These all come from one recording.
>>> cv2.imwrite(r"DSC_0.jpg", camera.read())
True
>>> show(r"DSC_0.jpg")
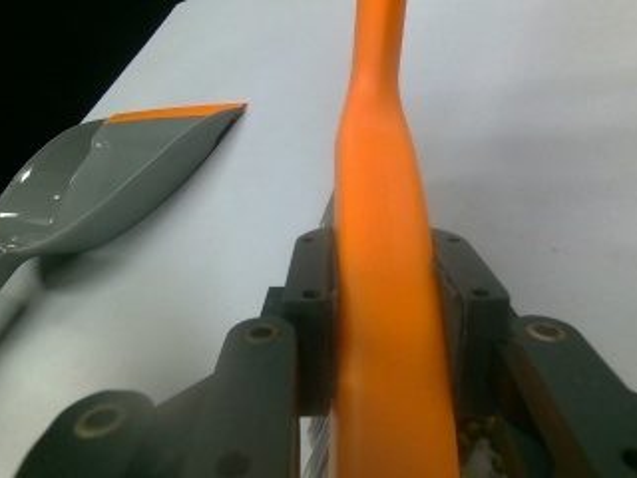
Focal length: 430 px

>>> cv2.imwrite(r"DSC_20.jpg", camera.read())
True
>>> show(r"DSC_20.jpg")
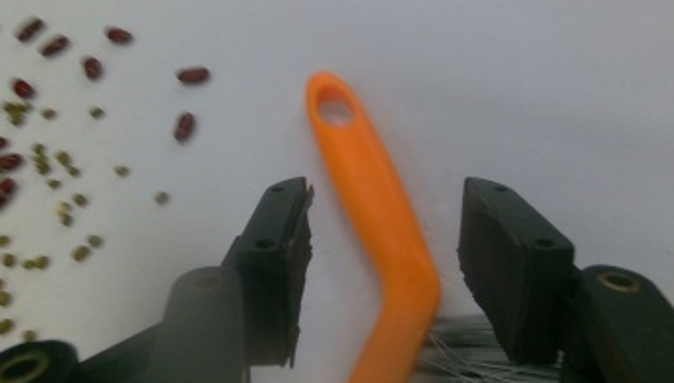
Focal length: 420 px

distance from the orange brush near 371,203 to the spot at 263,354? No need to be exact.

87 mm

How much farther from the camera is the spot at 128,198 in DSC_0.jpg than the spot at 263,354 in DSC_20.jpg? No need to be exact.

174 mm

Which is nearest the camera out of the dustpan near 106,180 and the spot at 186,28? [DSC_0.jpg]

The dustpan near 106,180

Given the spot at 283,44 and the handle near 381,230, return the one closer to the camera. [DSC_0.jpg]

The handle near 381,230

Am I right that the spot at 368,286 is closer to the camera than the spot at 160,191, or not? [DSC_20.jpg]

Yes

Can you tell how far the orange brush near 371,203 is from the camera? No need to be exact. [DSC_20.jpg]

157 mm

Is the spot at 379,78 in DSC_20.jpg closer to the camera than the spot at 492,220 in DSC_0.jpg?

No

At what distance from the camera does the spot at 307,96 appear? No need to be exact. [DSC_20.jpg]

188 mm

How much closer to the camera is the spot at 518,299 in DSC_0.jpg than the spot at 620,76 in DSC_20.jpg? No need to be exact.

57 mm

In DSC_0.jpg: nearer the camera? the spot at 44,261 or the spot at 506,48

The spot at 506,48

